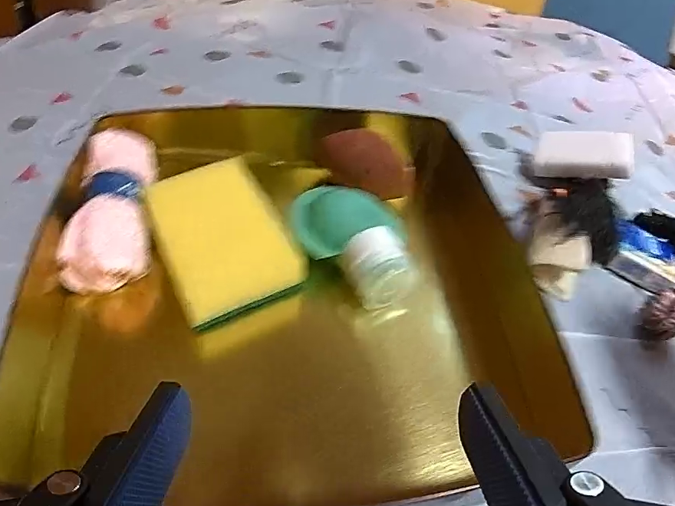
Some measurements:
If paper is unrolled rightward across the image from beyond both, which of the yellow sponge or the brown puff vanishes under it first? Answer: the yellow sponge
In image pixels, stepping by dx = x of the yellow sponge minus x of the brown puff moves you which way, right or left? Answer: left
